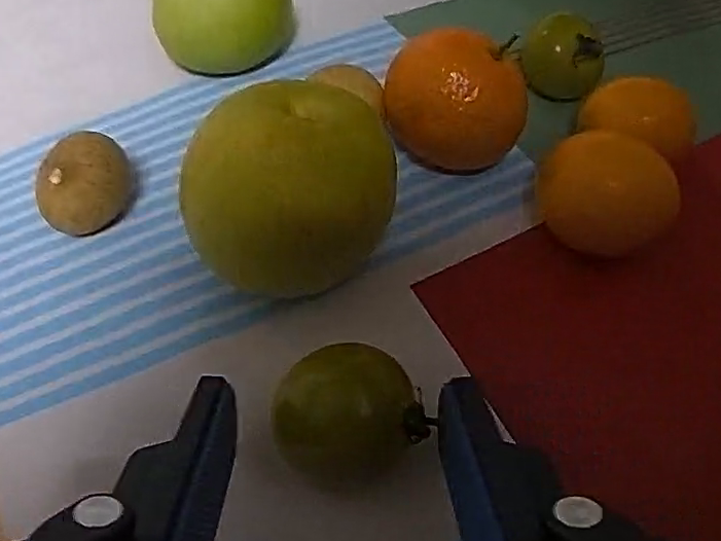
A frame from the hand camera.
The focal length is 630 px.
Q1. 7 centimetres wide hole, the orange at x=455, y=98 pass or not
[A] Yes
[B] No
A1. [A]

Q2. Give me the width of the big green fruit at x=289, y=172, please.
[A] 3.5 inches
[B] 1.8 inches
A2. [B]

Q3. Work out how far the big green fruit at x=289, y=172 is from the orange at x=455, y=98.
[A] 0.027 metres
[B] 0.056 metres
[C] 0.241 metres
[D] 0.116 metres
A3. [B]

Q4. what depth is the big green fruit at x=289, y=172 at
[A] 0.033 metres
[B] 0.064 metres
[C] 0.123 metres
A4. [C]

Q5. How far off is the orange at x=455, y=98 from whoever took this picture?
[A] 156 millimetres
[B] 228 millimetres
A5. [A]

